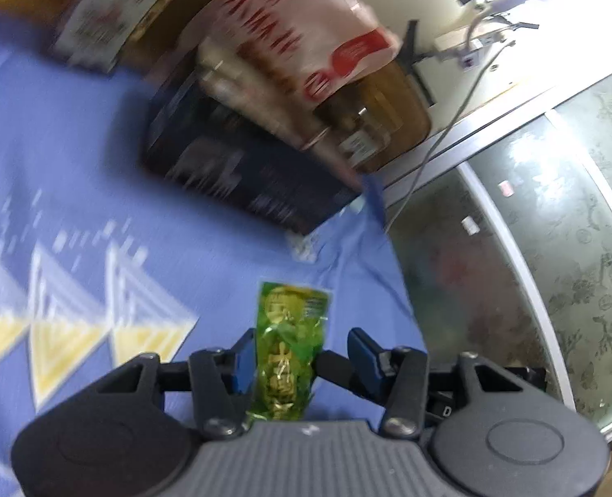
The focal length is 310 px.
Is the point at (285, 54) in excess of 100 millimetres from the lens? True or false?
True
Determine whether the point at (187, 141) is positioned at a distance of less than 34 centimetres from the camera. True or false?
True
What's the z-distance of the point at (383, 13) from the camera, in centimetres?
Approx. 32.1 centimetres
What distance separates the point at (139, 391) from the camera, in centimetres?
Approx. 6.8 centimetres
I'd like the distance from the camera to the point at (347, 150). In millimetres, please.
Approx. 406 millimetres
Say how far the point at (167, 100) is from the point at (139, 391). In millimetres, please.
Approx. 213 millimetres
